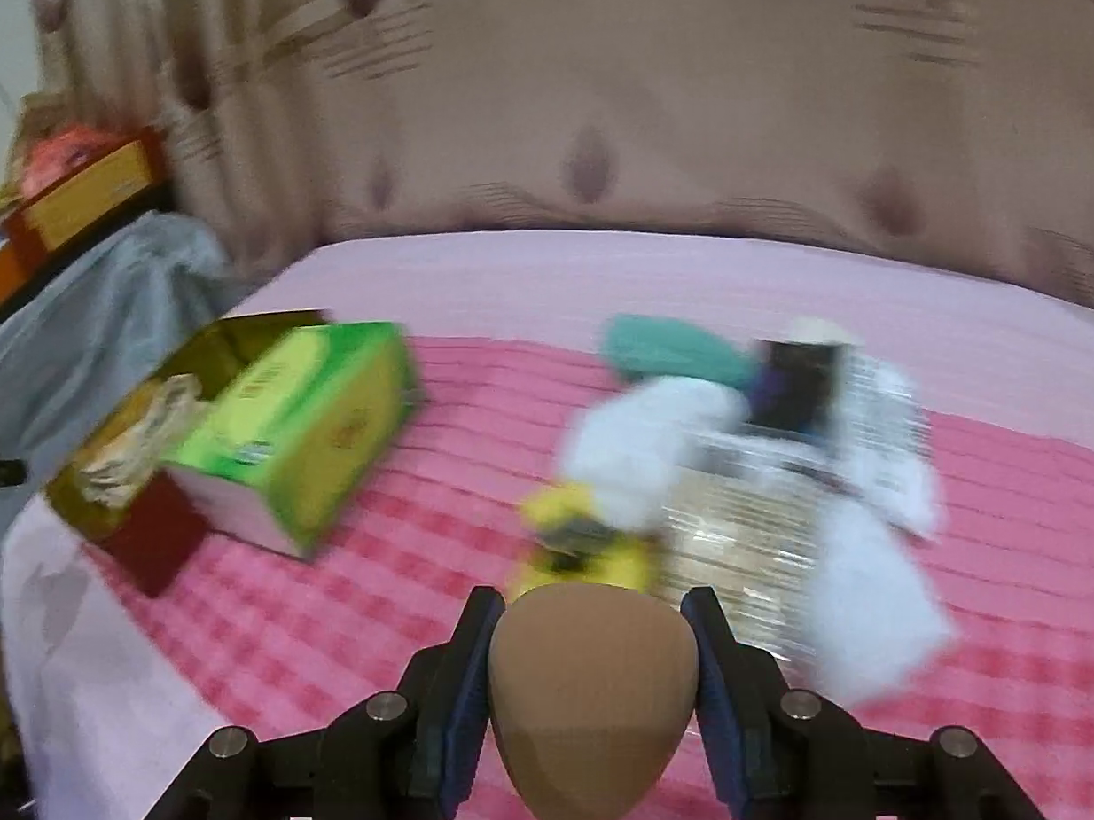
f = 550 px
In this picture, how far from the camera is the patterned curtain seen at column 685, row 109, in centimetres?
38.4 centimetres.
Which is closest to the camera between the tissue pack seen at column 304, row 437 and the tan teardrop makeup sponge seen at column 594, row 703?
The tan teardrop makeup sponge.
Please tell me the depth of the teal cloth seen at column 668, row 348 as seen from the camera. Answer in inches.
10.0 inches.
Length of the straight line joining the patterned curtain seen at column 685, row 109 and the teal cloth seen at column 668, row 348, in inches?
10.7 inches.
